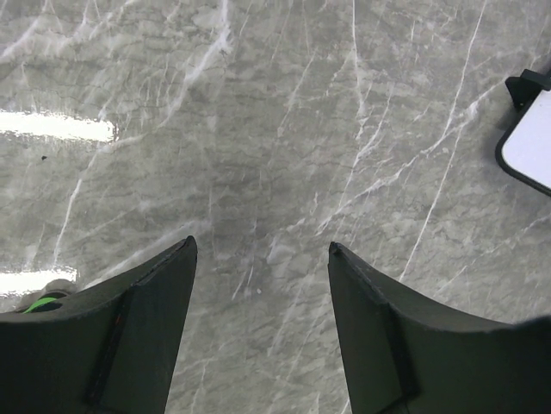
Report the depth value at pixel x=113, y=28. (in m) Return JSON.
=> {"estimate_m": 0.208}
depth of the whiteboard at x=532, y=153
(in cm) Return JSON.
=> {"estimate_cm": 32.6}
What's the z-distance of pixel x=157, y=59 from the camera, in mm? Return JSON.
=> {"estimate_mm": 221}
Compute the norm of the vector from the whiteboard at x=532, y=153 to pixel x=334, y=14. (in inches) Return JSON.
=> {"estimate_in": 9.3}
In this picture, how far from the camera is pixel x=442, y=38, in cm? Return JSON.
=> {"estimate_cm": 31.4}
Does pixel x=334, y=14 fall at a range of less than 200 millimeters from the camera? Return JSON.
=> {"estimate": false}
